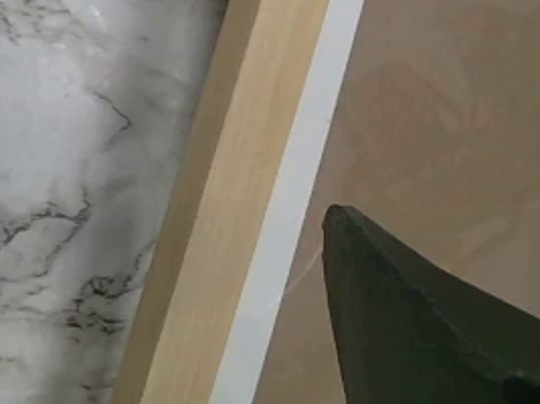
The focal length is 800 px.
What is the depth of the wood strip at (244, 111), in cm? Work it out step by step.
True size ≈ 2.6 cm
Edges: (202, 99), (290, 125)
Size in the image = sqrt((290 - 202)^2 + (125 - 99)^2) = 92 px
Depth = focal length * true size / size in the image = 800 * 2.6 / 92 = 22.6 cm
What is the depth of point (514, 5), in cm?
26.9
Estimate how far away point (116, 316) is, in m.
0.229
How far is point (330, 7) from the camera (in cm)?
22.8
